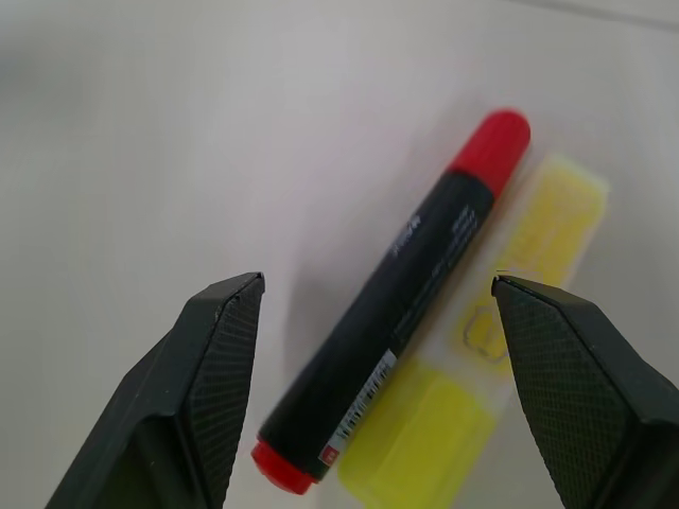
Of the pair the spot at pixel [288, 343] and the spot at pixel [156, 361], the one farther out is the spot at pixel [288, 343].
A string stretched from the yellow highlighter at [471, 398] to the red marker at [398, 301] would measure 3.0 centimeters.
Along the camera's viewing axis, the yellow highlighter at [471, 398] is 10.4 centimeters out.
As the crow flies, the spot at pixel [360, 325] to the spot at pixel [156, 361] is 5.3 centimeters.
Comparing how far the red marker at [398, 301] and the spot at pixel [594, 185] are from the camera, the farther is the spot at pixel [594, 185].
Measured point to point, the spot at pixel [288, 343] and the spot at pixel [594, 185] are 10.4 centimeters apart.
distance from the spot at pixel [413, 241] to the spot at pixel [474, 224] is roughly 1.9 centimeters
